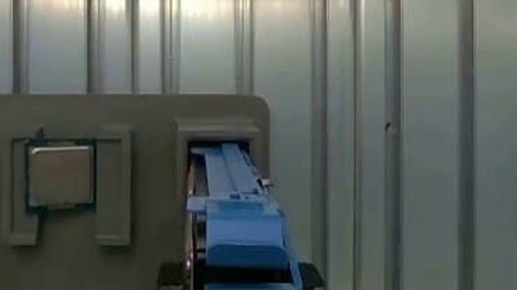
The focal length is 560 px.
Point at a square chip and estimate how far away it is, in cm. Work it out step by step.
Position in the image: (60, 174)
Edge pixels: (28, 175), (93, 175)
Size in pixels = 93 − 28 = 65 px
Physical size ≈ 3.2 cm
Depth = focal length × physical size / size in pixels = 560 × 3.2 / 65 = 27.6 cm
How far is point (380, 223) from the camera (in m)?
0.30
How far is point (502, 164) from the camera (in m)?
0.30
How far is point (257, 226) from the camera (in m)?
0.13
